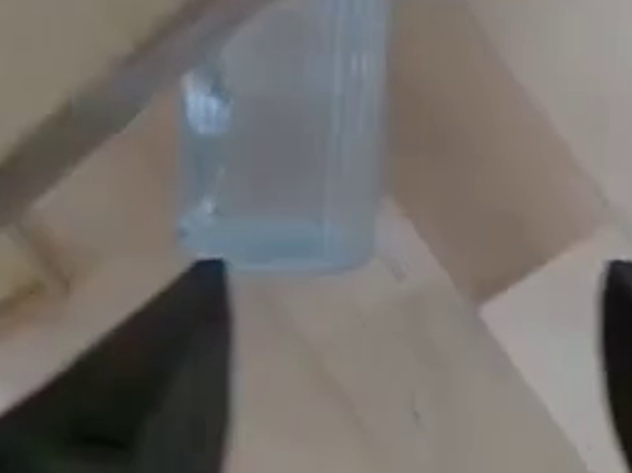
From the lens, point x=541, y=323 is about 22.9 centimeters away.
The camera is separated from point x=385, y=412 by 24.4 centimeters.
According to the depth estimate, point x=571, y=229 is 22.2 centimeters from the camera.
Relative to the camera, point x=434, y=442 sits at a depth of 24.3 centimeters.
